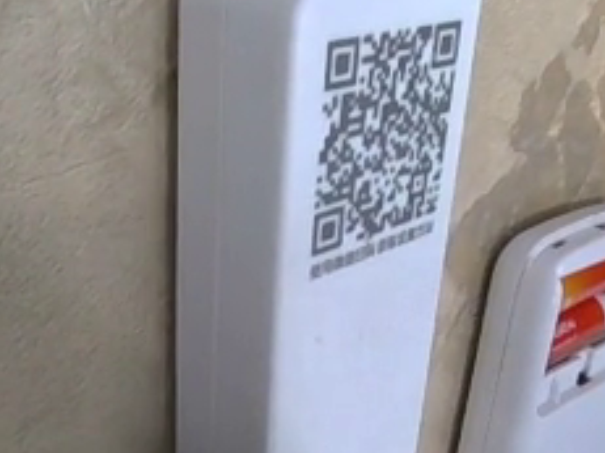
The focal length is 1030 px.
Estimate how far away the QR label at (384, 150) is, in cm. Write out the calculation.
True span ≈ 2.7 cm
Endpoints: (377, 251), (393, 29)
Span in the image = √((393 − 377)² + (251 − 29)²) = 223 px
Distance = focal length × true span ÷ span in the image = 1030 × 2.7 ÷ 223 = 12.5 cm
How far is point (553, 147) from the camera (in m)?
0.20
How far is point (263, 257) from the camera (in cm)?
11.9
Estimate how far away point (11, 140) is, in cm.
11.0
